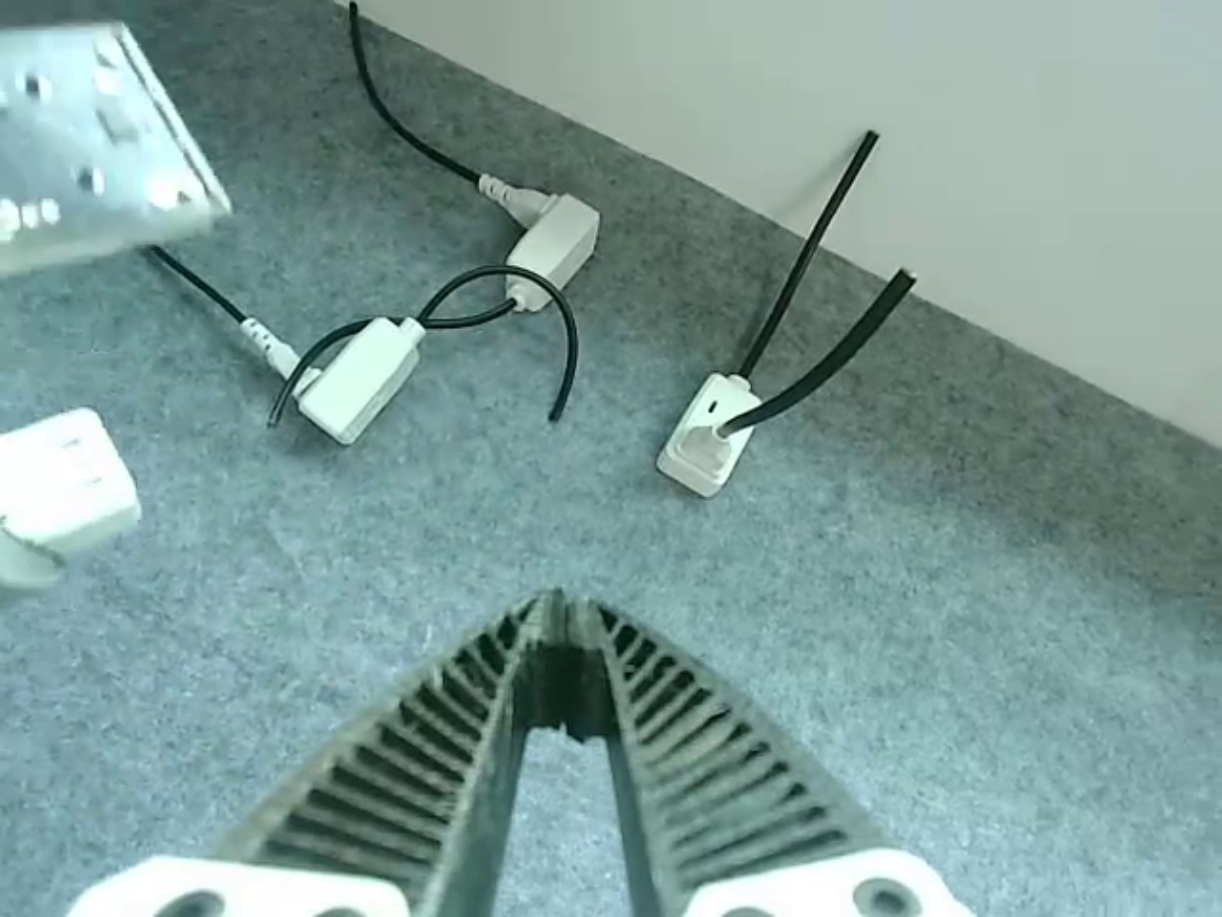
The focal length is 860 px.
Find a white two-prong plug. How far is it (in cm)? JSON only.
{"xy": [697, 457], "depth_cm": 36.9}
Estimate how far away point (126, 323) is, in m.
0.37
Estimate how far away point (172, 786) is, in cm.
30.2
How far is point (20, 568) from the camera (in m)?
0.23
